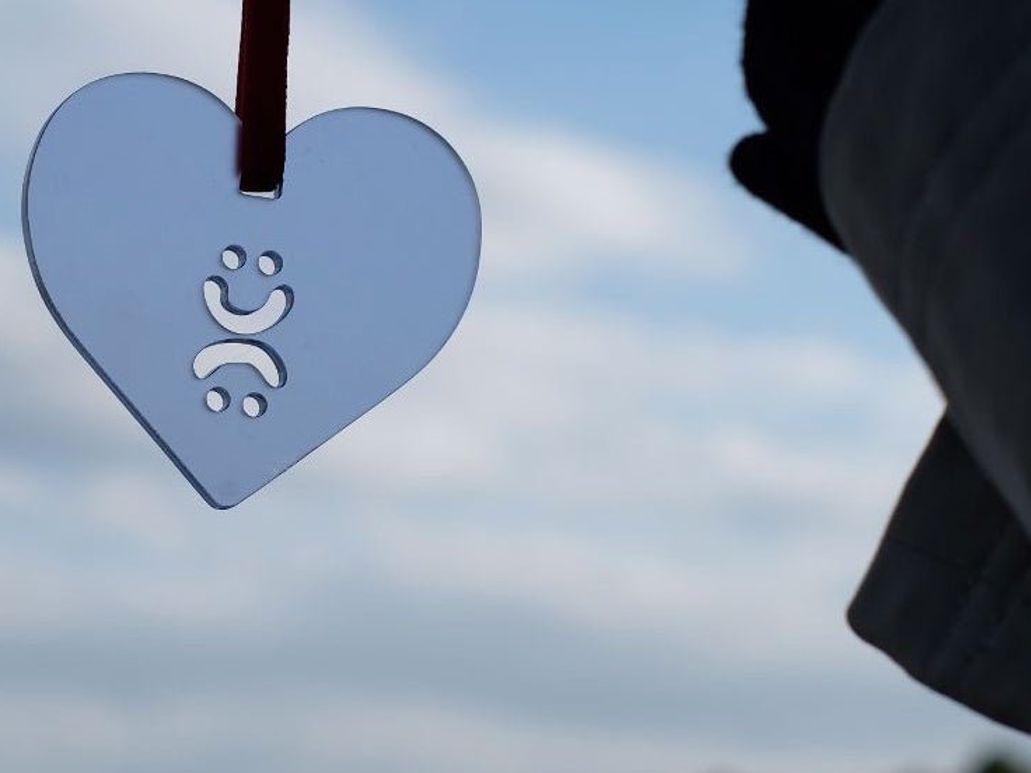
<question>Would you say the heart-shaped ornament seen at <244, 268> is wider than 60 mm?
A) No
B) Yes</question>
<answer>B</answer>
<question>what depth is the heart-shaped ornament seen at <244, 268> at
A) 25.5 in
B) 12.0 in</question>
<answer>A</answer>
